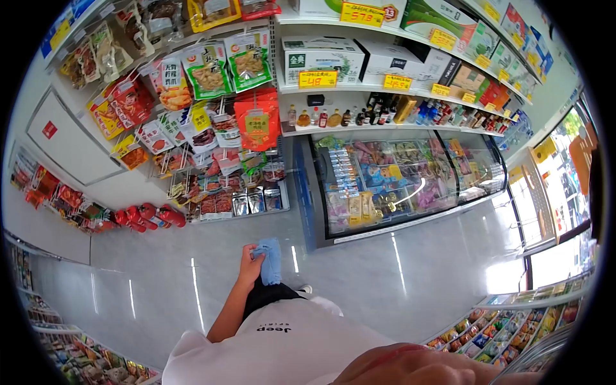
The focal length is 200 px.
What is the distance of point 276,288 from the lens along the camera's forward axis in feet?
1.752

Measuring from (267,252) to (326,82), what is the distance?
0.612 metres

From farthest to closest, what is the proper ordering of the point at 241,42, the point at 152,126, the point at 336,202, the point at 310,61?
1. the point at 336,202
2. the point at 152,126
3. the point at 310,61
4. the point at 241,42

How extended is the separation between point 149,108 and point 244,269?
0.810m

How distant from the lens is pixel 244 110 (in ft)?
2.423

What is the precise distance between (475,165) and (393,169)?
1.016 metres

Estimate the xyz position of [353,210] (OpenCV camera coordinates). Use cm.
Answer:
(28.3, 8.8, 107.5)

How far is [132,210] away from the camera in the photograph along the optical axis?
1166mm

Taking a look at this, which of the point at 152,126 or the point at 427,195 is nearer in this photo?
the point at 152,126

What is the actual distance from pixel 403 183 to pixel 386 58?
2.682 ft

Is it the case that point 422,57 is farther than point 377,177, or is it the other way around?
point 377,177

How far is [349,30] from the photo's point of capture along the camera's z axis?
2.182 ft

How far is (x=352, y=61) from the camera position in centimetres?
56.8

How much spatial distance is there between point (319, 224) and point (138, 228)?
1672 millimetres

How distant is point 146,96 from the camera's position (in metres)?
0.604

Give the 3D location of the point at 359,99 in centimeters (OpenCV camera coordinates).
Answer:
(30.8, -52.1, 96.0)

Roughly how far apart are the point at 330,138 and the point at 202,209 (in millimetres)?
1152

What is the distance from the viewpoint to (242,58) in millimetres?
550

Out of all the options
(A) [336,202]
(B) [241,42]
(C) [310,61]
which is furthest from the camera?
(A) [336,202]

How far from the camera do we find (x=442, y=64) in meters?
0.552

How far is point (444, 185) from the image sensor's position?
48.06 inches

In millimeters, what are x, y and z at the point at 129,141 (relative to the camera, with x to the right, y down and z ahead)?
(-845, -257, 652)

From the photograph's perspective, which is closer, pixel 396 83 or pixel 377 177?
pixel 396 83
